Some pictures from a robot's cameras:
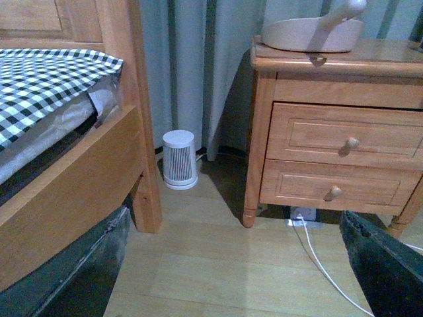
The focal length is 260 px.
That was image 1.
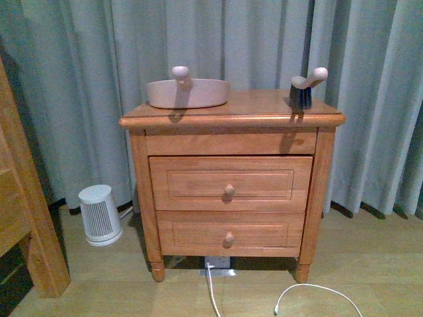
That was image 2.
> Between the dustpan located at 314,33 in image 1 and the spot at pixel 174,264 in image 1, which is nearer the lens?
the dustpan located at 314,33 in image 1
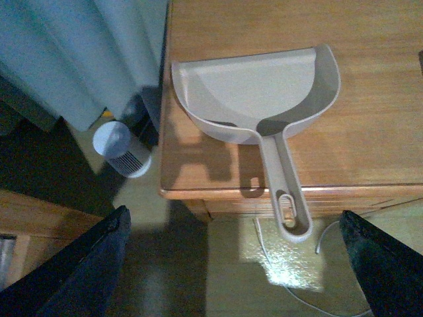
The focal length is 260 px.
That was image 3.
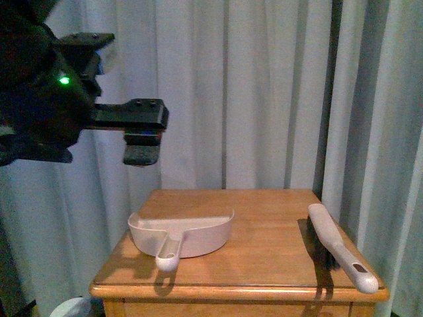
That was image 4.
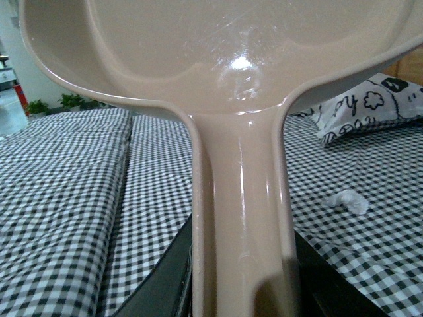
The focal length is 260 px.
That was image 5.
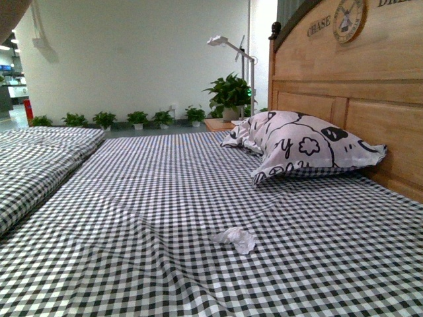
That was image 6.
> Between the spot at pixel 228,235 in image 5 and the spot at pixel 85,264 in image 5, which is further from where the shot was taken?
the spot at pixel 85,264 in image 5
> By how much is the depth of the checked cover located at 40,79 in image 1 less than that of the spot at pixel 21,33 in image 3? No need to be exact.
7 in
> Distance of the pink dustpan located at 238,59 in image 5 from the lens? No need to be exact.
6 in
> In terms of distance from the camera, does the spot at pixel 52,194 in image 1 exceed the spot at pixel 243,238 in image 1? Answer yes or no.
no
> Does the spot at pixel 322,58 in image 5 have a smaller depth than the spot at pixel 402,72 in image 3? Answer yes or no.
yes
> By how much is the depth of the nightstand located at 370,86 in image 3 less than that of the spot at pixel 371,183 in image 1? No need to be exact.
11 in
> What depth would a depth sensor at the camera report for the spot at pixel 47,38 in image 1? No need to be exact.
21 in
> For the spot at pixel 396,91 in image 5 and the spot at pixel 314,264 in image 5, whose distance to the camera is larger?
the spot at pixel 396,91 in image 5
